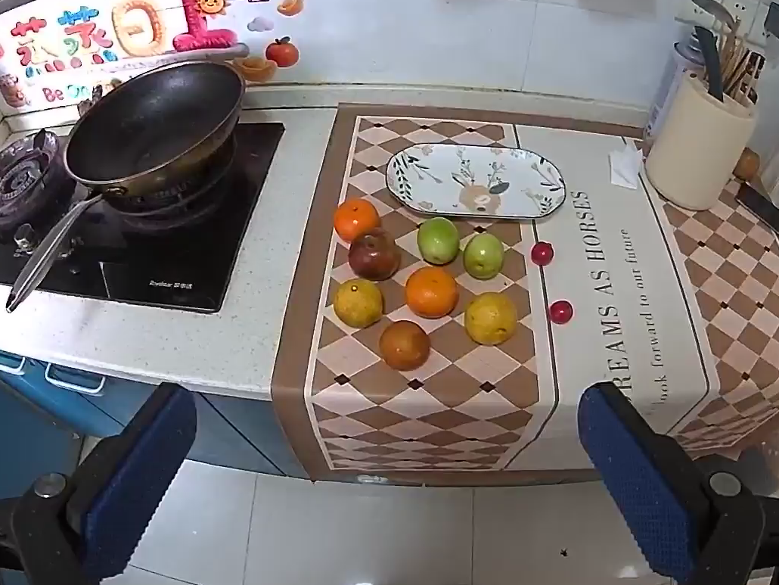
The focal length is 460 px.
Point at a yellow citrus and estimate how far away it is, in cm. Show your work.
Position in the image: (491, 318)
Edges: (491, 292), (491, 345)
Span in pixels = 345 - 292 = 53 px
Actual span ≈ 6.2 cm
Depth = focal length * actual span / span in pixels = 460 * 6.2 / 53 = 53.8 cm
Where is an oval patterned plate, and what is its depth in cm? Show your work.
Position in the image: (427, 170)
Edges: (385, 176), (566, 187)
Span in pixels = sqrt((566 - 385)^2 + (187 - 176)^2) = 181 px
Actual span ≈ 28.5 cm
Depth = focal length * actual span / span in pixels = 460 * 28.5 / 181 = 72.4 cm
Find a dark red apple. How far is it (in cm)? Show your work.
Position in the image: (374, 254)
Edges: (359, 236), (389, 277)
Span in pixels = sqrt((389 - 359)^2 + (277 - 236)^2) = 51 px
Actual span ≈ 6.4 cm
Depth = focal length * actual span / span in pixels = 460 * 6.4 / 51 = 57.7 cm
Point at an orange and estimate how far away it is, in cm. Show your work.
Position in the image: (431, 291)
Edges: (412, 273), (450, 312)
Span in pixels = sqrt((450 - 412)^2 + (312 - 273)^2) = 54 px
Actual span ≈ 6.5 cm
Depth = focal length * actual span / span in pixels = 460 * 6.5 / 54 = 55.4 cm
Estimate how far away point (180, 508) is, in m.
1.069
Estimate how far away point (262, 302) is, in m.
0.587
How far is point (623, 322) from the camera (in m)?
0.557
